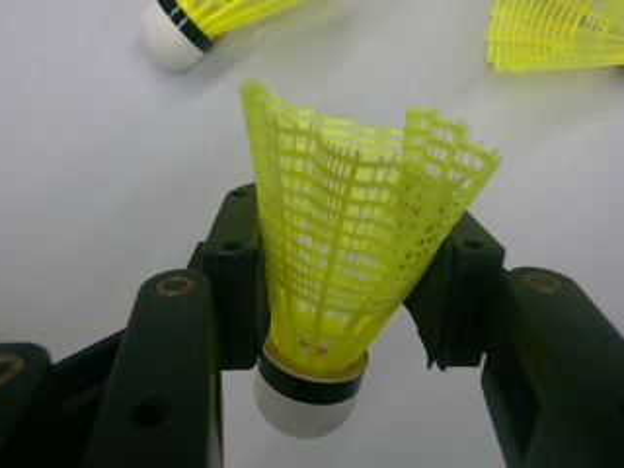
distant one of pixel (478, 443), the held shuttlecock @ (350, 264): Pixel (478, 443)
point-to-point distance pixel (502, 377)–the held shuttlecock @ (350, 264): 3.4 centimeters
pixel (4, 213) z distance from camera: 17.8 centimeters
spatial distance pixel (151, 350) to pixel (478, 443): 16.7 centimeters
